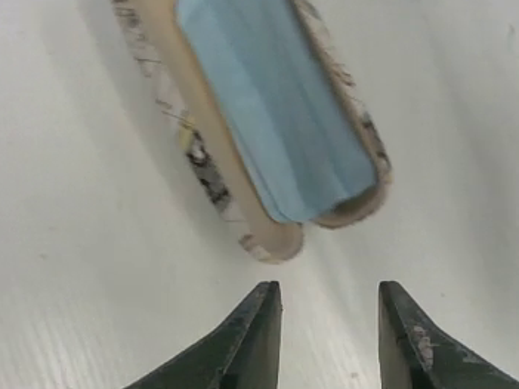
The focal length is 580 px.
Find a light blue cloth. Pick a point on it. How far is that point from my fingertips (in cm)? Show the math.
Where the fingertips would meet: pixel (326, 293), depth ≈ 14.9 cm
Light blue cloth: pixel (308, 164), depth ≈ 30.2 cm
Forward = object depth - fingertip depth = 30.2 - 14.9 = 15.3 cm
Right of the fingertips ≈ -1.2 cm
Down from the fingertips ≈ -4.7 cm
Distance = √(forward² + right² + down²) = √(15.3² + (-1.2)² + (-4.7)²) = 16.1 cm
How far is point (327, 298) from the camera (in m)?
0.317
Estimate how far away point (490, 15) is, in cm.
36.5
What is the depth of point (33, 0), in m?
0.290
